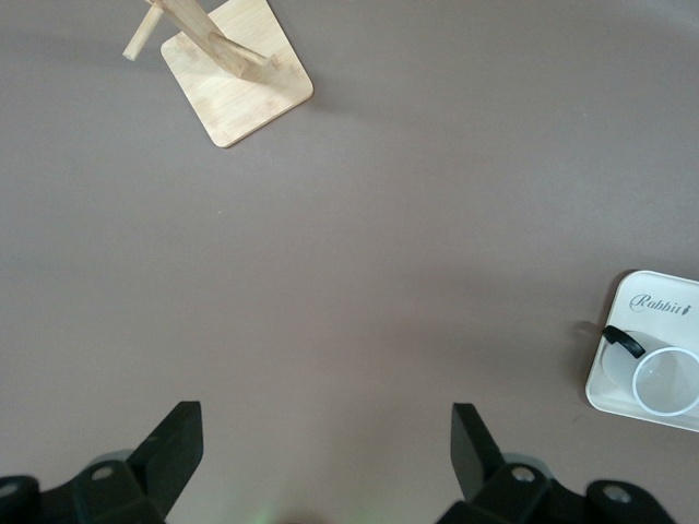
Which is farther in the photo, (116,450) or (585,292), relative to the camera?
(116,450)

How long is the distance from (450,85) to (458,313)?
326mm

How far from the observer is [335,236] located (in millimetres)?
620

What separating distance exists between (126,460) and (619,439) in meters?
0.752

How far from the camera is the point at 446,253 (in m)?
0.619

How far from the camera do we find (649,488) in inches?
26.07

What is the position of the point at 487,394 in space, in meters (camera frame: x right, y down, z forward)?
(0.207, 0.197, 0.648)

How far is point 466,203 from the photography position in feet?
1.995

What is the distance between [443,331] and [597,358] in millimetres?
234

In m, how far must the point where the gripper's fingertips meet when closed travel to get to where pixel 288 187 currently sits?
0.488

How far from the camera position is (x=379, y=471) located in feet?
2.200

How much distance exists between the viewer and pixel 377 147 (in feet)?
1.970

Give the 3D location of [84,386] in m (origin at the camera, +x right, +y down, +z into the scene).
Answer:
(-0.425, 0.191, 0.664)

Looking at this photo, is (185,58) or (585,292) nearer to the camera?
(185,58)

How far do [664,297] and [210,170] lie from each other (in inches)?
27.18

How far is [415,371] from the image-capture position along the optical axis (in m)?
0.645

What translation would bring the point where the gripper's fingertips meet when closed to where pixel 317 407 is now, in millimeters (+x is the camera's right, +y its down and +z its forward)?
(-45, 158, 494)

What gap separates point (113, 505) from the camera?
0.309 feet

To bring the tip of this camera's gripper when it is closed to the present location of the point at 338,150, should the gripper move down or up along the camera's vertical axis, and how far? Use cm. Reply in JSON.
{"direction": "up", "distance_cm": 22.8}

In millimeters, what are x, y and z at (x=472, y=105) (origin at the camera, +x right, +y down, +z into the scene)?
(167, -225, 588)

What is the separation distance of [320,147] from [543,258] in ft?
1.183

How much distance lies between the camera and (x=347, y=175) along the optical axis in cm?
60.7

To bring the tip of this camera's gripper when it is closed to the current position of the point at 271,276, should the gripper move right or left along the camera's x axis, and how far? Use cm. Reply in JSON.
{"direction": "left", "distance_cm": 11.1}

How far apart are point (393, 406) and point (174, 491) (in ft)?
1.828

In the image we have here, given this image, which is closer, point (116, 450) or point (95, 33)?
point (95, 33)
